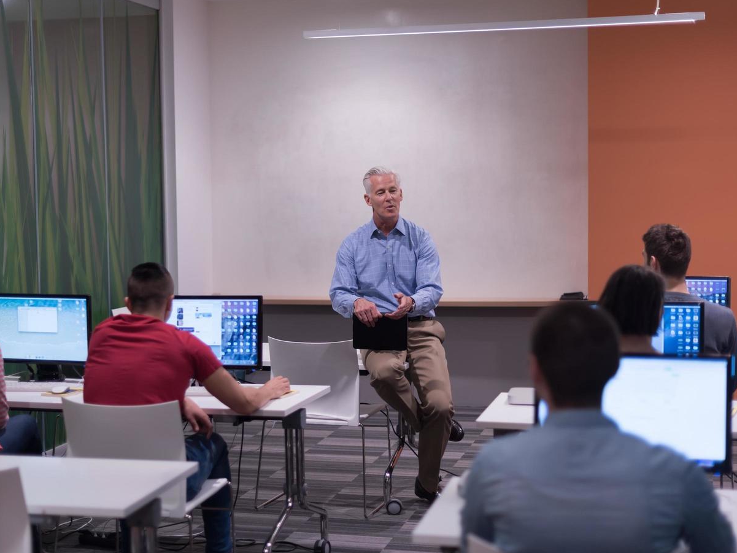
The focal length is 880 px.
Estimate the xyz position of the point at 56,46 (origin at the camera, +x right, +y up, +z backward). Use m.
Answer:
(-2.02, 1.49, -5.61)

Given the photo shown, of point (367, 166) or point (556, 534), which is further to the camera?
point (367, 166)

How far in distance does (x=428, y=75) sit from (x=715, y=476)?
3780mm

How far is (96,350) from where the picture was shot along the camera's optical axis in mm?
3094

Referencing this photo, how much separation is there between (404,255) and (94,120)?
8.63ft

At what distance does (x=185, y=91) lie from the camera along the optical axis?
7.20 metres

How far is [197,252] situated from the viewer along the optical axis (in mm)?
7436

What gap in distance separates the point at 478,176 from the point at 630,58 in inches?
56.9

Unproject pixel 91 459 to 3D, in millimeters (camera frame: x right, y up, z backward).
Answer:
(-823, -544, -2577)

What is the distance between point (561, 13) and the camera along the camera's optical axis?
6953 millimetres

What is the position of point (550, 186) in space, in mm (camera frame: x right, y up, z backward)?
(1447, 712, -7011)

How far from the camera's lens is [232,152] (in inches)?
300

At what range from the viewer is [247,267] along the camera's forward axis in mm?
7656

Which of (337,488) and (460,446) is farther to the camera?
(460,446)

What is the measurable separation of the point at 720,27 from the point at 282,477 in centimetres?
437

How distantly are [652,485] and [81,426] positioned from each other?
1.98 metres

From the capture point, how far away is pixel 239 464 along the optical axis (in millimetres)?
4969

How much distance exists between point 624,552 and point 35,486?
1539mm

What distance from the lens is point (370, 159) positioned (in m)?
7.32

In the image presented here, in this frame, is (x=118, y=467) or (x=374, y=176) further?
(x=374, y=176)

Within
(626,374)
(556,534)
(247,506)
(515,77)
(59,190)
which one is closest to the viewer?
(556,534)

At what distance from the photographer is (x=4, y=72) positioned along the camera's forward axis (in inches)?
201

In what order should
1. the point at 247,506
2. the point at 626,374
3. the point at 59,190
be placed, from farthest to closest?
1. the point at 59,190
2. the point at 247,506
3. the point at 626,374
